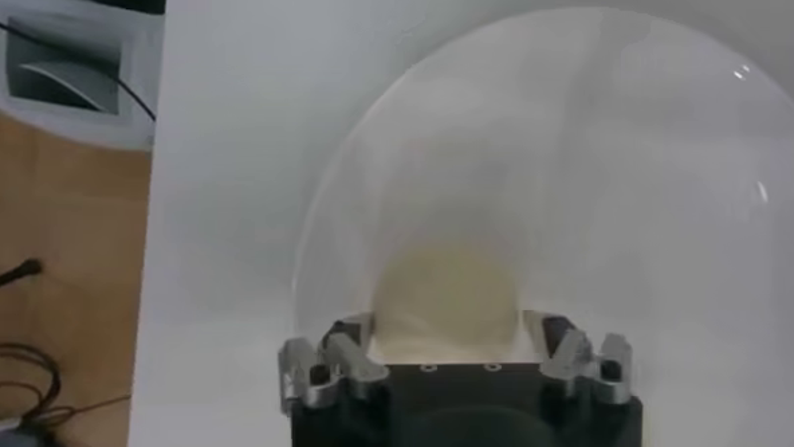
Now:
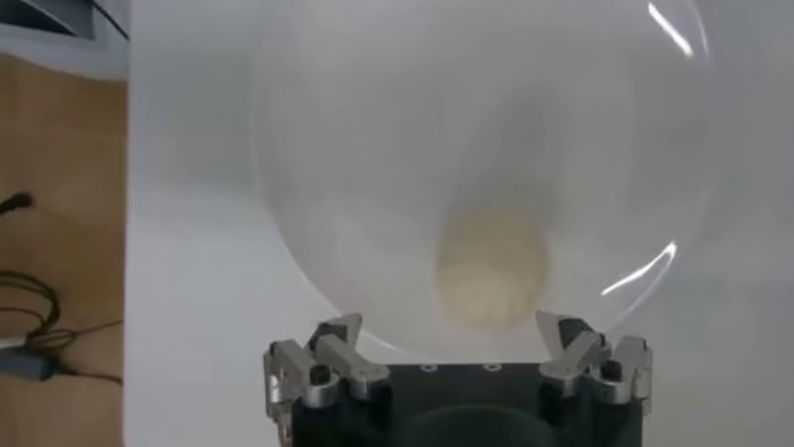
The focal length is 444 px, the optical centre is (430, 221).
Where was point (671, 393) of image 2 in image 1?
out of view
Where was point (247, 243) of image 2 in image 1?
[280, 436]
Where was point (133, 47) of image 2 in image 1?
[156, 203]
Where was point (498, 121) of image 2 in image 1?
[589, 290]
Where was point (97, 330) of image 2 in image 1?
[97, 408]
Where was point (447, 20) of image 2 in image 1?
[531, 173]
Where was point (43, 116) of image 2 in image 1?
[61, 182]
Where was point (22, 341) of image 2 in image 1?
[17, 422]
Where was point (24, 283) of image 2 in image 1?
[26, 355]
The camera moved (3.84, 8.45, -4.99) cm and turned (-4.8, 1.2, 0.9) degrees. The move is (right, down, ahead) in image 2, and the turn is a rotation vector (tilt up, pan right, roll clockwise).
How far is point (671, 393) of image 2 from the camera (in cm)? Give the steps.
Match in image 1: out of view, so can't triangulate
Depth by eye ≈ 34.7 cm
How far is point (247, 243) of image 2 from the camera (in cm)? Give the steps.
Match in image 1: (280, 436)
Lens distortion: small
Corrected for the turn = (280, 436) rotated by (4.8, -1.2, -0.9) degrees = (278, 395)
Parallax in y = 395 − 243 = 152 px
Pixels from centre = 395 − 221 = 174 px
Depth = (focal length × move down − pixels from centre × move ahead) / parallax = (444 × 8.45 − 174 × (-4.99)) / 152 = (3751.8 − (-868.26)) / 152 = 4620.06 / 152 = 30.4 cm
